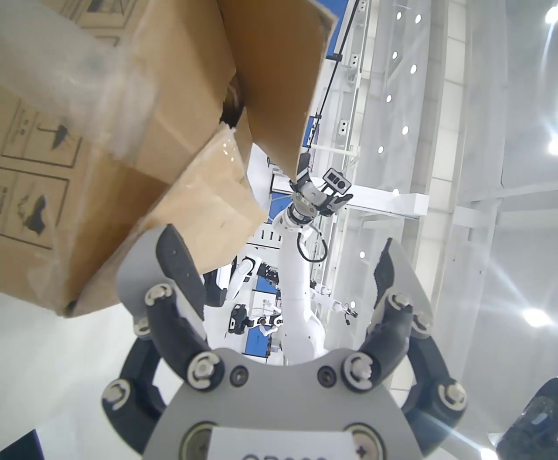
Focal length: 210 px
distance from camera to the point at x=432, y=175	16.1 ft
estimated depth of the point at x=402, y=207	17.7 ft
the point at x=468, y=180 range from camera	15.3 ft
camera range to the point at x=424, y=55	15.9 ft
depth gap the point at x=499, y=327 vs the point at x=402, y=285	12.0 ft
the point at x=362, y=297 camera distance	21.3 ft
